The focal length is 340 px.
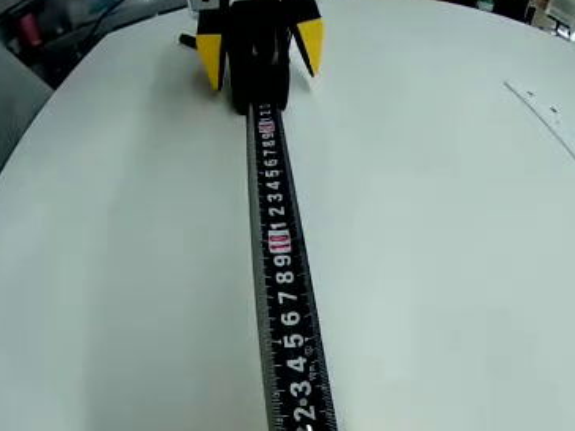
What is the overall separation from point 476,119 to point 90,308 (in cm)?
31.5

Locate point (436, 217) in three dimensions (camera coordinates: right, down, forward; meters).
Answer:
(0.085, -0.002, 0.179)

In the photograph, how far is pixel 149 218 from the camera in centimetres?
19.2

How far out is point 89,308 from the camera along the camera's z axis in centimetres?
15.5

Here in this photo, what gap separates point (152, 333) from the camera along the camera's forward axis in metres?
0.144

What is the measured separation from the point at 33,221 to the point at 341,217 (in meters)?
0.228

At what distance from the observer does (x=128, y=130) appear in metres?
0.263

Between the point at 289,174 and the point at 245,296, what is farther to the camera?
the point at 289,174

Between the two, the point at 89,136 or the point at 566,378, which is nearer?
the point at 566,378

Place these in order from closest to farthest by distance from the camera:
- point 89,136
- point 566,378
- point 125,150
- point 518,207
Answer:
point 566,378, point 518,207, point 125,150, point 89,136

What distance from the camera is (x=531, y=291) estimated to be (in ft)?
0.476

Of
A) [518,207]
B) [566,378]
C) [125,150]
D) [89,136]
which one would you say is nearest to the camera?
[566,378]

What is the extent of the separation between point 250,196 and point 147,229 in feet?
0.209

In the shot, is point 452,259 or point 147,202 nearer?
point 452,259

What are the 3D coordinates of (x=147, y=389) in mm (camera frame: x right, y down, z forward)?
(-65, 74, 127)

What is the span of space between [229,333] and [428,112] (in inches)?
8.98

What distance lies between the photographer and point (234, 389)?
12.5cm

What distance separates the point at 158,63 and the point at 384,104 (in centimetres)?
27.3

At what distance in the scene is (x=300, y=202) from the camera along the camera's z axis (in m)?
0.190

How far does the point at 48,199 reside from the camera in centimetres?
22.0

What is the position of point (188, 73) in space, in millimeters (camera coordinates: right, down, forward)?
(-105, -156, 325)

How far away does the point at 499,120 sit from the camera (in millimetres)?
254

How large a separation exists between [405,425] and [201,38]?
0.281 meters
